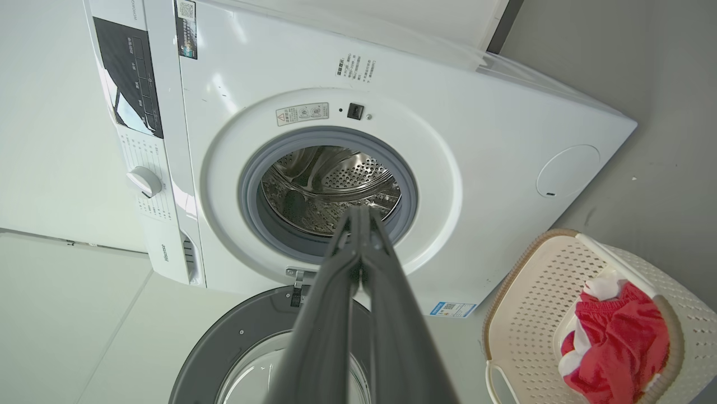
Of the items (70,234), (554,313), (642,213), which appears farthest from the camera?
(70,234)

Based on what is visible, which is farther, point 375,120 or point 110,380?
point 110,380

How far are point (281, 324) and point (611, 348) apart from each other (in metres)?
0.553

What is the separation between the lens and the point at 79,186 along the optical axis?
3.423 ft

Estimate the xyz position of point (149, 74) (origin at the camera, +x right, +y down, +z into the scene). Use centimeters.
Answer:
(-28.1, -17.0, 37.3)

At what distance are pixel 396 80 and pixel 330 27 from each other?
110mm

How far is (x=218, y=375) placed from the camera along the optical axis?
530 mm

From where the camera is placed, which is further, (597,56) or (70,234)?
(70,234)

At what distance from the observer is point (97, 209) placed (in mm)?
1114

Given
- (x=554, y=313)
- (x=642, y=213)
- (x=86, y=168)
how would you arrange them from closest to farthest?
(x=642, y=213), (x=554, y=313), (x=86, y=168)

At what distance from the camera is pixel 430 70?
37.0 cm

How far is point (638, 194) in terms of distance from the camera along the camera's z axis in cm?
44.4

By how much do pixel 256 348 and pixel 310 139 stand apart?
0.427 m

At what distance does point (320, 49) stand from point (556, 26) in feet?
2.240

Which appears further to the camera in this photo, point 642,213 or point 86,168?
point 86,168

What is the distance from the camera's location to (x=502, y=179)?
1.598 ft

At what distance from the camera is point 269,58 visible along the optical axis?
0.357 meters

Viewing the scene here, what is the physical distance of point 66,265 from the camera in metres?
1.121

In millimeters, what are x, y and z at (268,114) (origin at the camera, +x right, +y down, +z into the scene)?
(-131, -129, 420)

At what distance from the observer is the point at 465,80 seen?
0.380 meters

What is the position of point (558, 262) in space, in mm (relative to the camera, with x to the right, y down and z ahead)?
(352, 110, 470)

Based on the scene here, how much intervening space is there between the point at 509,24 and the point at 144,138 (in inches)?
40.33

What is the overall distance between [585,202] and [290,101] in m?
0.581
